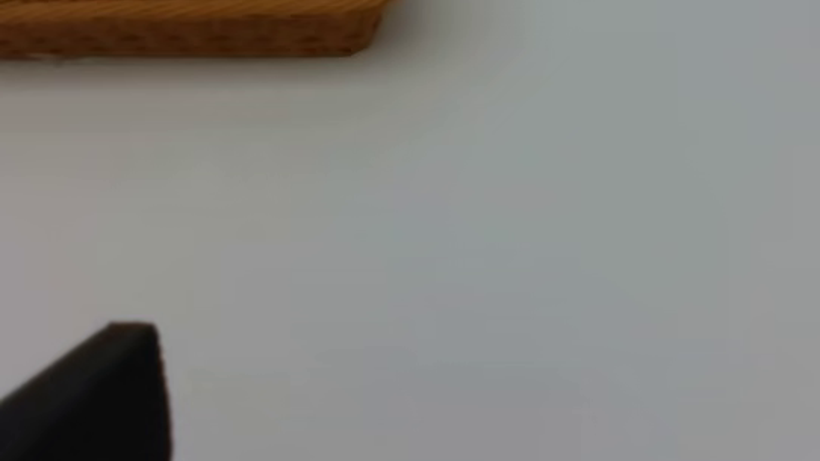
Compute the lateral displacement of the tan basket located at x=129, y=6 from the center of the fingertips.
left: 18.7 centimeters
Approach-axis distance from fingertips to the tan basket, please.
approx. 36.8 centimeters
